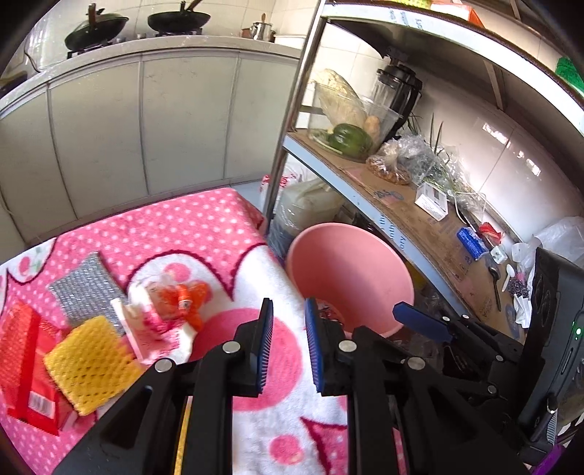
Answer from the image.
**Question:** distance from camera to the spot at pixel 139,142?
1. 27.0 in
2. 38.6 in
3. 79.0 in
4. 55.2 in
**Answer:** 1. 27.0 in

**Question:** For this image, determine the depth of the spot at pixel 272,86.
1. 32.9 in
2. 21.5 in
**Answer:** 1. 32.9 in

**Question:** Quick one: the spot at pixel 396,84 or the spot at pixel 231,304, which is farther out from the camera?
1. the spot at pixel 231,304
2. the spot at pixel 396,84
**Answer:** 2. the spot at pixel 396,84

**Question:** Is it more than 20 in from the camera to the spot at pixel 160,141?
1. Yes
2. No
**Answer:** 1. Yes

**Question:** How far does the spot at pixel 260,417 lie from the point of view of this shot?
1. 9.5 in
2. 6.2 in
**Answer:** 2. 6.2 in

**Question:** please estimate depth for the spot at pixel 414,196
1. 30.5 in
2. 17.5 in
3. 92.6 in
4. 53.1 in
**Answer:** 2. 17.5 in

